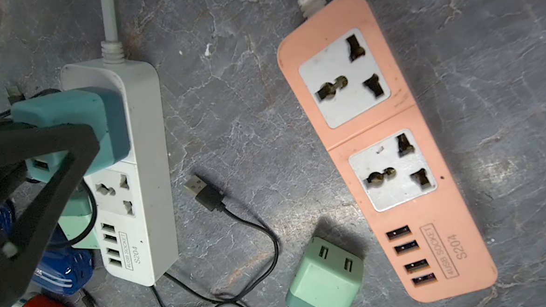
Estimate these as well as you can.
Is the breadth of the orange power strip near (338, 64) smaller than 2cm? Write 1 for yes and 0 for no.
0
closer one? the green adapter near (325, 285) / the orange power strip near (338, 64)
the orange power strip
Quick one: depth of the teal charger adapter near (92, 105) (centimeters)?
17.8cm
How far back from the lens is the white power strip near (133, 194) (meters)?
0.222m
